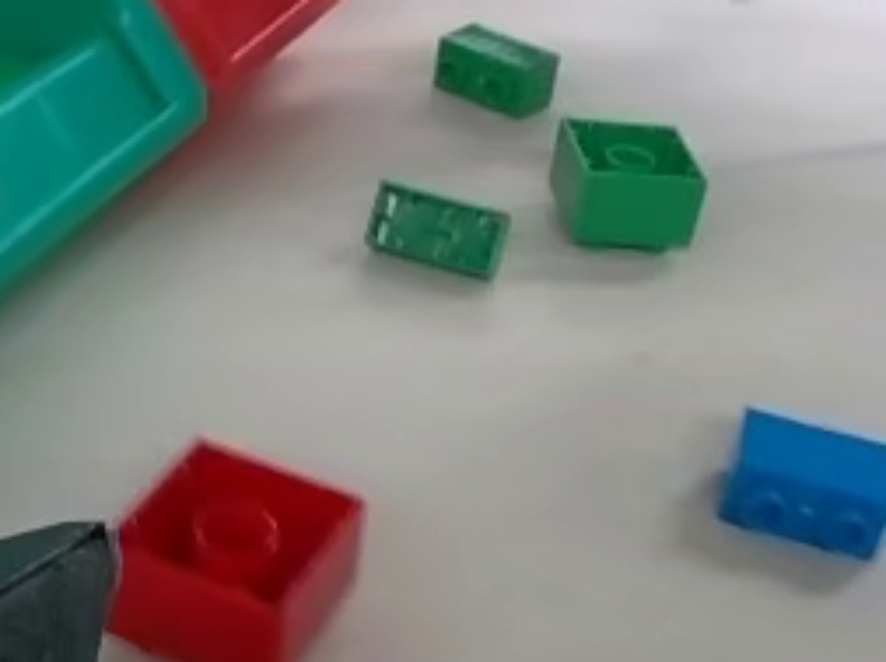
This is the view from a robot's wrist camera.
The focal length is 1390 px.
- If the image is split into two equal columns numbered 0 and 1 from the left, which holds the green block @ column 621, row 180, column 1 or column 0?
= column 1
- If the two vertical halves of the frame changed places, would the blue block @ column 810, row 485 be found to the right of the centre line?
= no
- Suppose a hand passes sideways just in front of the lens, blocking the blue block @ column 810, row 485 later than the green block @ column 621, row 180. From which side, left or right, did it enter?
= left
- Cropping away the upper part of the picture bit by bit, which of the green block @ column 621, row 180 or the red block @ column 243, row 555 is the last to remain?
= the red block
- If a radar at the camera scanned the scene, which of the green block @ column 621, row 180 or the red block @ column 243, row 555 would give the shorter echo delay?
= the red block
